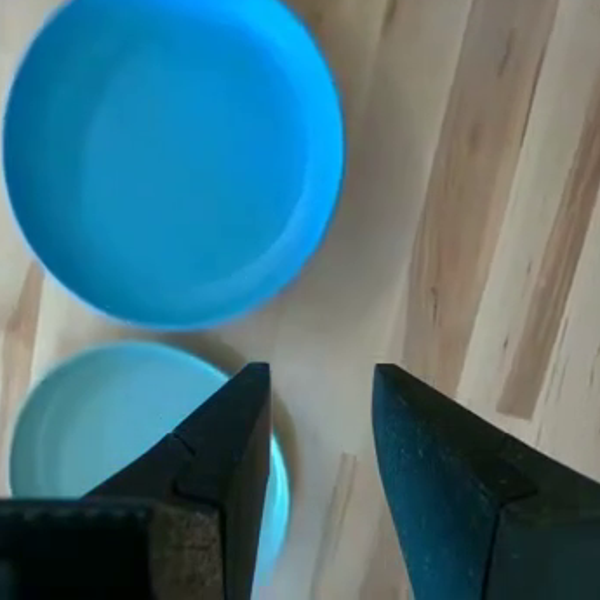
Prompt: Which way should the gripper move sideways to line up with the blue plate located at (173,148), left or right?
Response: left

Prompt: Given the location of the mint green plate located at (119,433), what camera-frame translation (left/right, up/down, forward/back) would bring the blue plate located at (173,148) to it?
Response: 4.2 cm left, 17.9 cm down and 3.3 cm forward

